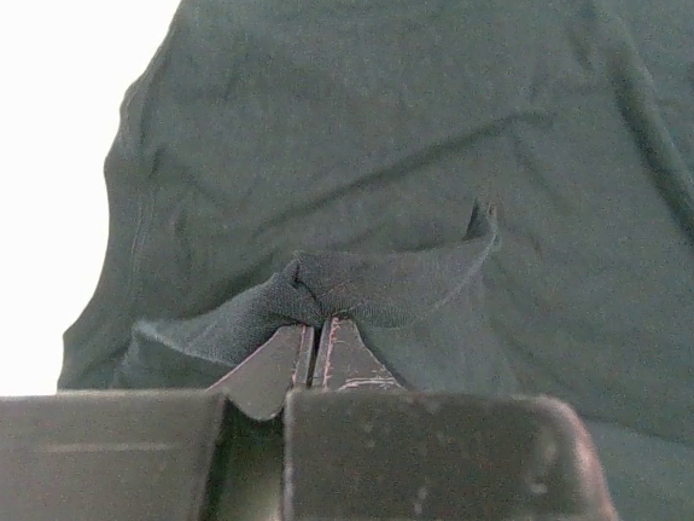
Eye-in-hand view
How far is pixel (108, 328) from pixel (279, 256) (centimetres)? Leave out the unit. 11.4
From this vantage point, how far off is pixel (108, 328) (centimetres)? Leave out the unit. 28.7
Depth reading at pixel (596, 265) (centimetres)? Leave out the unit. 30.4
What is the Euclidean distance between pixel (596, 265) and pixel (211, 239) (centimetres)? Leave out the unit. 24.4
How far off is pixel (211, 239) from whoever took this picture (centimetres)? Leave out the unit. 28.8
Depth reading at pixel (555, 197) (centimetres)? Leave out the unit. 30.1
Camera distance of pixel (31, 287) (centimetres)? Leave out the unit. 28.5
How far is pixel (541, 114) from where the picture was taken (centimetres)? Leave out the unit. 29.8
